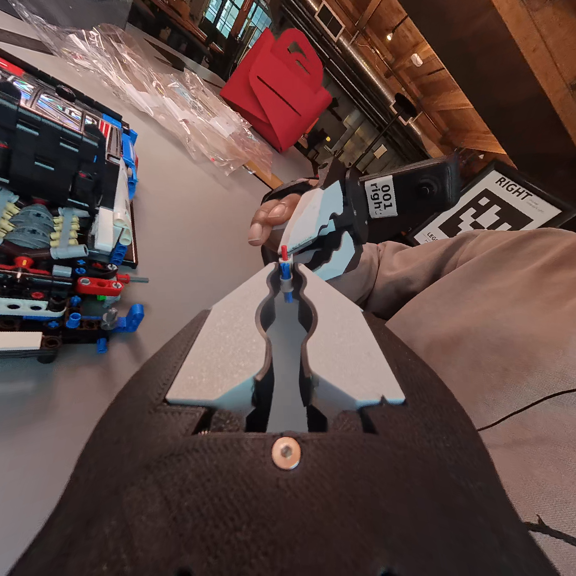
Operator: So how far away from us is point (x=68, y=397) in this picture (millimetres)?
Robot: 130 mm
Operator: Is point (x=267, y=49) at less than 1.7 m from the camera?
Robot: Yes
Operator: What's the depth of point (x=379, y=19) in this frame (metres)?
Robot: 4.68 m
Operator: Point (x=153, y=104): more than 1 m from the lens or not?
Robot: No
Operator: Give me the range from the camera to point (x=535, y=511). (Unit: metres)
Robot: 0.16 m
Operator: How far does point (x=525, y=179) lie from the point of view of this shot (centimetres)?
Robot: 63 cm
